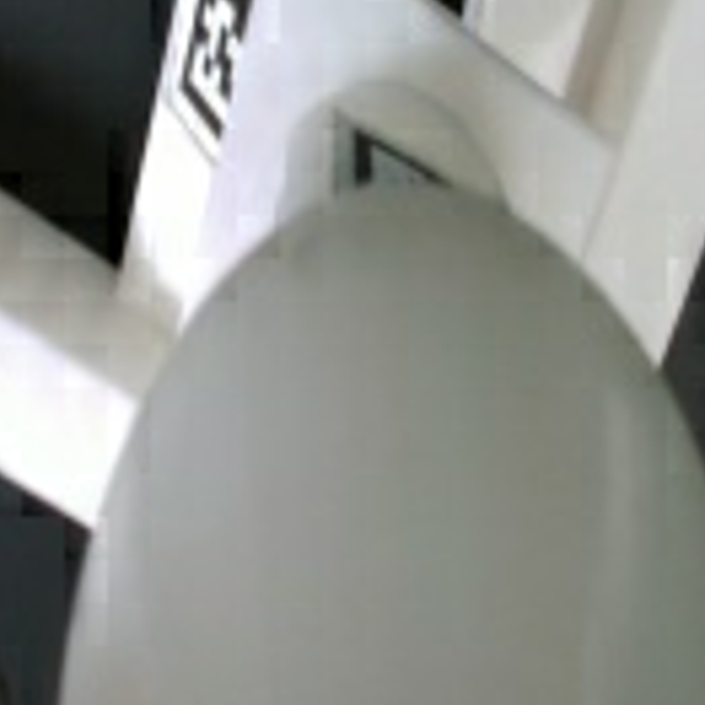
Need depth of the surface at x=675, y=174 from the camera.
6.5 inches
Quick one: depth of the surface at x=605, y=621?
2.6 inches
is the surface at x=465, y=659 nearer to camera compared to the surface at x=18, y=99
yep
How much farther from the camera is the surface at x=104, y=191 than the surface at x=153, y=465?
4.9 inches
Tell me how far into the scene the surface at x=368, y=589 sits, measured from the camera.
2.6 inches
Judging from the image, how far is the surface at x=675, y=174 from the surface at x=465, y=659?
4.7 inches
